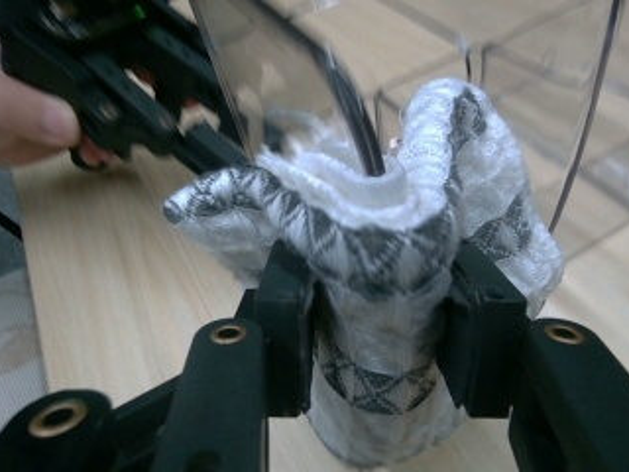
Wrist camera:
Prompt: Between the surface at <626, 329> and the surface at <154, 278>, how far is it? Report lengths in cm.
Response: 22.7 cm

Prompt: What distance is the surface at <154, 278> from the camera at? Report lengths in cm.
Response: 23.5 cm

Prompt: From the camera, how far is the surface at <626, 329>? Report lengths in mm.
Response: 174 mm

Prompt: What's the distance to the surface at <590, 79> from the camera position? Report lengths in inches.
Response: 11.0 in

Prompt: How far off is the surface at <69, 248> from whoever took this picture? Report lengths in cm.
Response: 26.0 cm

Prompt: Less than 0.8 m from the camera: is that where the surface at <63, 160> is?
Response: yep

